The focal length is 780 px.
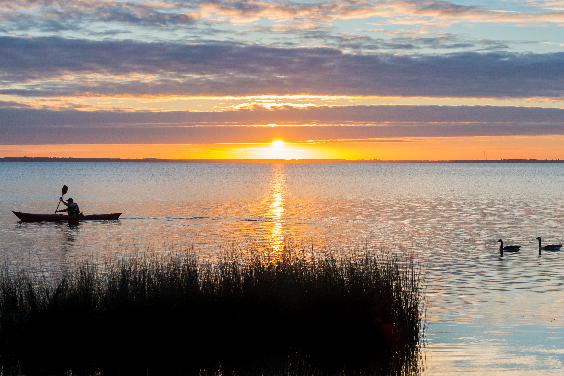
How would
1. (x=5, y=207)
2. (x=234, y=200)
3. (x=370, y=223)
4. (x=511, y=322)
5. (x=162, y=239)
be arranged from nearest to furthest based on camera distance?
(x=511, y=322), (x=162, y=239), (x=370, y=223), (x=5, y=207), (x=234, y=200)

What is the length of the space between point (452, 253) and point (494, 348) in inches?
601

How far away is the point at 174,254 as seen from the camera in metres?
22.5

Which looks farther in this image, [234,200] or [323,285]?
[234,200]

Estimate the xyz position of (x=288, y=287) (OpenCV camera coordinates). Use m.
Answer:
(0.10, 1.55, 11.94)

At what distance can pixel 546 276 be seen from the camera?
20.8 metres

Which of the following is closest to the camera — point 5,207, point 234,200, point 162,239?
point 162,239

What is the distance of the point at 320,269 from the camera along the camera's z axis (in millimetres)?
12517

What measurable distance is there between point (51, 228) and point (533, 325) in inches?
1123

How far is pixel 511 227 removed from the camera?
38.9 meters

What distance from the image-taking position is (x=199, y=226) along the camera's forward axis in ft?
132

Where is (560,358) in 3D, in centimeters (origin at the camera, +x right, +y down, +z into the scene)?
(400, 244, 1083)

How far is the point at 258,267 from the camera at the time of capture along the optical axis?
12362 mm

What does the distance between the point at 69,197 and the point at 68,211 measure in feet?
12.2

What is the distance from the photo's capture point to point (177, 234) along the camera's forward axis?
35.5 metres

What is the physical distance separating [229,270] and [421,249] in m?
16.6

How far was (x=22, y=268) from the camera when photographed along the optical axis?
1343cm

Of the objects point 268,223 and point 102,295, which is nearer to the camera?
point 102,295

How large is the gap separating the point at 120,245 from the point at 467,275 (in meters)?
14.6

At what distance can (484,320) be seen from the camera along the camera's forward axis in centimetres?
1426

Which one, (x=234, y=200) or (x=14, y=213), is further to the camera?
(x=234, y=200)

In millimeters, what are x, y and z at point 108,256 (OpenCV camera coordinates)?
(-5301, 2117, 24265)

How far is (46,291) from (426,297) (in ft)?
28.4
